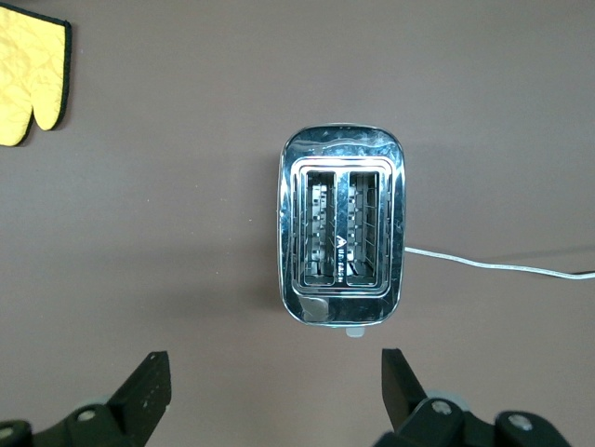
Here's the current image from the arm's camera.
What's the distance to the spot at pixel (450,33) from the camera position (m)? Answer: 0.587
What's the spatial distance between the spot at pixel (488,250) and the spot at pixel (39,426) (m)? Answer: 0.873
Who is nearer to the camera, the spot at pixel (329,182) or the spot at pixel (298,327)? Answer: spot at pixel (329,182)
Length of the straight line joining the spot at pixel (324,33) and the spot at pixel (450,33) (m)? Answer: 0.206
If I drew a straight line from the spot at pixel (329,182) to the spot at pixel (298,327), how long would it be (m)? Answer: 0.295
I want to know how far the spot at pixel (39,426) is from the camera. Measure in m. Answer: 0.662
